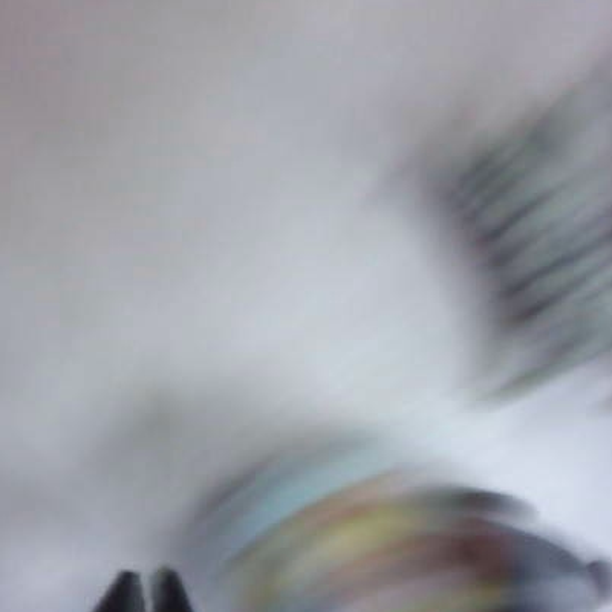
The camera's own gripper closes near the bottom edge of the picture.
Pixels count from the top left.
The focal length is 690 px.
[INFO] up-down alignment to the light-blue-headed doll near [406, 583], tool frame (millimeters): down 20
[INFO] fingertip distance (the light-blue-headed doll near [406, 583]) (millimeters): 50
